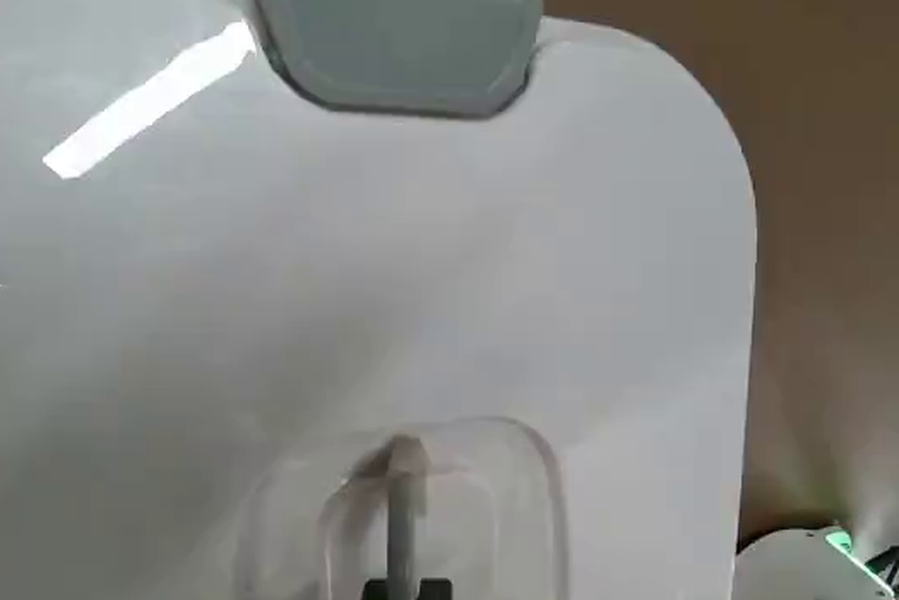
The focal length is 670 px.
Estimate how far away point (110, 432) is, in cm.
14.4
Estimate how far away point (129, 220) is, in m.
0.134
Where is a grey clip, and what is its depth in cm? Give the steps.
Pixel: (372, 38)
Edge pixels: (266, 25), (529, 59)
Apparent size = √((529 − 266)² + (59 − 25)²) = 265 px
Actual size ≈ 6.0 cm
Depth = focal length × actual size ÷ apparent size = 670 × 6.0 ÷ 265 = 15.2 cm
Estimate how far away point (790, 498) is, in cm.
55.4
